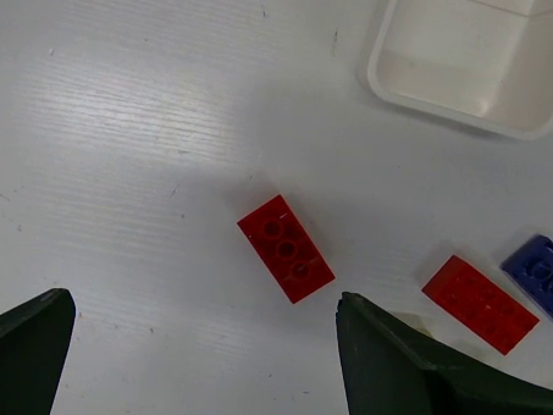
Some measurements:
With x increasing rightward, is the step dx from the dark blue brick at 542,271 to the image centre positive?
no

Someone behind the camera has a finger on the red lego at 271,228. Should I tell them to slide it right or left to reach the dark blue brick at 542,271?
right

